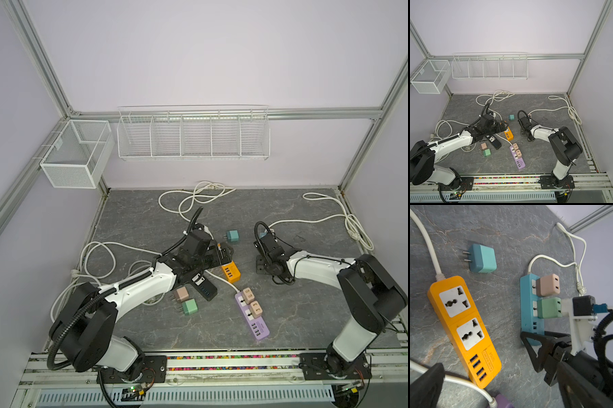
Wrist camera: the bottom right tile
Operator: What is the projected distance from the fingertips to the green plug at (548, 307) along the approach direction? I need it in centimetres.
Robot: 15.9 centimetres.
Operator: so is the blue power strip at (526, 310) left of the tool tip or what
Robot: No.
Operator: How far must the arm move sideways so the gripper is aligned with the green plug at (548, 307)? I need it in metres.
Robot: Right 0.114 metres.
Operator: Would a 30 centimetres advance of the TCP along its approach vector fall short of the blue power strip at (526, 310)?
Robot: No.
